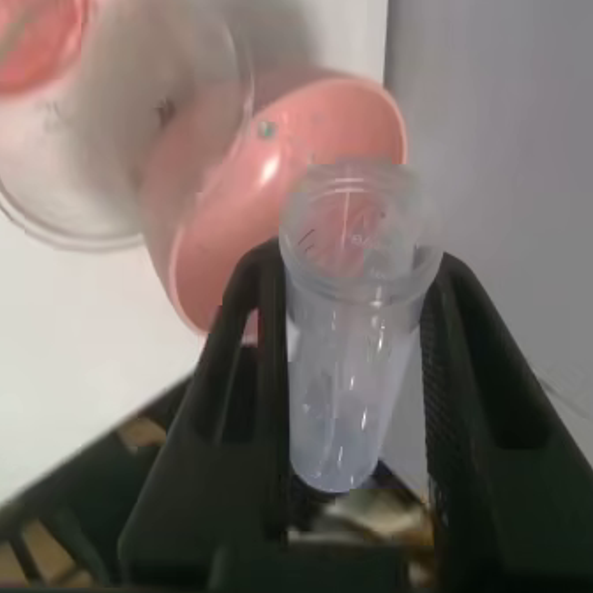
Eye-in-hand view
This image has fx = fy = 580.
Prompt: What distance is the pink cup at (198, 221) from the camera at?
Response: 33.0 centimetres.

